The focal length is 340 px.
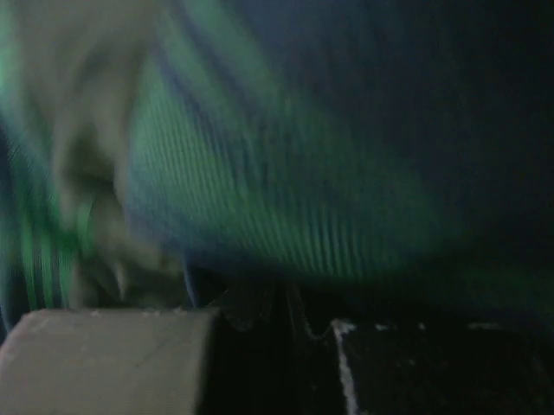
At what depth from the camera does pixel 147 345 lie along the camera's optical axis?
0.035m

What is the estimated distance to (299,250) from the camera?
0.096 meters

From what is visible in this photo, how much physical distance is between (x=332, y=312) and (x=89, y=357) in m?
0.057

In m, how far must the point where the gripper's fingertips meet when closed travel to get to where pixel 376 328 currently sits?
0.110

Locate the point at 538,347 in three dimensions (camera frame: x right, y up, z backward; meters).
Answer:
(0.024, -0.013, -0.032)

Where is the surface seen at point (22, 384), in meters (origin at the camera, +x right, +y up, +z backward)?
(-0.024, -0.016, -0.031)

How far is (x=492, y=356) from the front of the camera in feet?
0.104

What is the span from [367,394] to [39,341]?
37 millimetres

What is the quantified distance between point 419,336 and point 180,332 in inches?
1.04

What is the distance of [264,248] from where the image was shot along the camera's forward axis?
0.326 feet

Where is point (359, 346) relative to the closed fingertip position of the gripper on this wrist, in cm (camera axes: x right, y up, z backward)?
(1.1, 0.1, 10.7)

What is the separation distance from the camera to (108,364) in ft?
0.104

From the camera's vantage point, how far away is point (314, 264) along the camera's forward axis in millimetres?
97

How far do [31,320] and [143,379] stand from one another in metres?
0.013

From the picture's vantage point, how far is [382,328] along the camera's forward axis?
0.129ft

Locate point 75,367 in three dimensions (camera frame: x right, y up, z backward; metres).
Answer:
(-0.019, -0.014, -0.031)

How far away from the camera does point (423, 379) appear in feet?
0.101

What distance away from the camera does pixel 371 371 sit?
42mm
